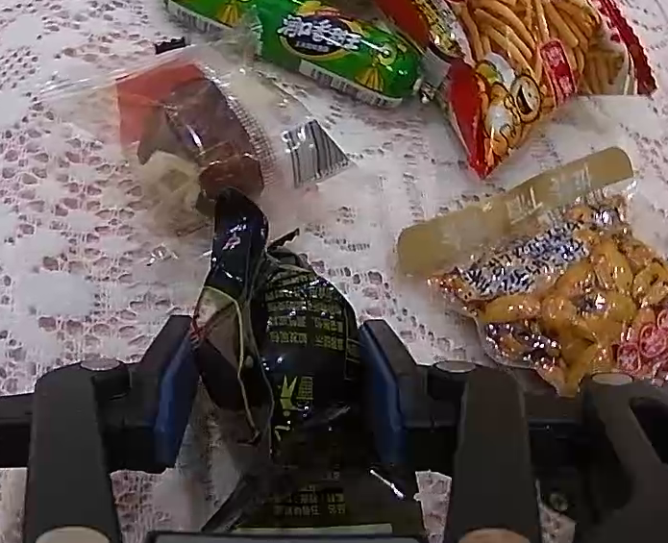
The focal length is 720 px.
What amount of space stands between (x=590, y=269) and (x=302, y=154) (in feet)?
0.285

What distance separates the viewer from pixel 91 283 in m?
0.170

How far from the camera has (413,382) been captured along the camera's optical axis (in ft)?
0.383

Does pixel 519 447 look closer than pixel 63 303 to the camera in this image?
Yes

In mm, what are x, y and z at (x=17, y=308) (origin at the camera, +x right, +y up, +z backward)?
(-75, -10, -160)

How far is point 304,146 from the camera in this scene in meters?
0.168

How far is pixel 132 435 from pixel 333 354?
50 mm

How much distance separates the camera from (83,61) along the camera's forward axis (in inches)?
8.00

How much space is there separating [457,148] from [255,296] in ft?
0.356

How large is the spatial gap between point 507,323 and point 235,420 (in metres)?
0.077

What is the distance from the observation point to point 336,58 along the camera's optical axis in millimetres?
209

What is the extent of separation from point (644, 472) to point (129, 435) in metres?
0.070

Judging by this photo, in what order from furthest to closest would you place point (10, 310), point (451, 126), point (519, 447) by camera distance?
point (451, 126) → point (10, 310) → point (519, 447)

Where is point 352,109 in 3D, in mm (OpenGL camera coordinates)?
(6, 51, -223)

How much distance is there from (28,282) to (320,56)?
0.108 metres

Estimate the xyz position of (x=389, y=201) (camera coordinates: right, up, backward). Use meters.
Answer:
(0.016, 0.020, -0.209)

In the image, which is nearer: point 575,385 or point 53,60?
point 575,385

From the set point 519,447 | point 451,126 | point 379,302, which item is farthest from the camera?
point 451,126

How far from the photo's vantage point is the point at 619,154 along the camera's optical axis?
0.730 feet

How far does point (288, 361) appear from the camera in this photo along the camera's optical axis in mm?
138

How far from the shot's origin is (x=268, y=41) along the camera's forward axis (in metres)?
0.211

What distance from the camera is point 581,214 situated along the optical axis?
0.205 meters

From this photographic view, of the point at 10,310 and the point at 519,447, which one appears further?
the point at 10,310
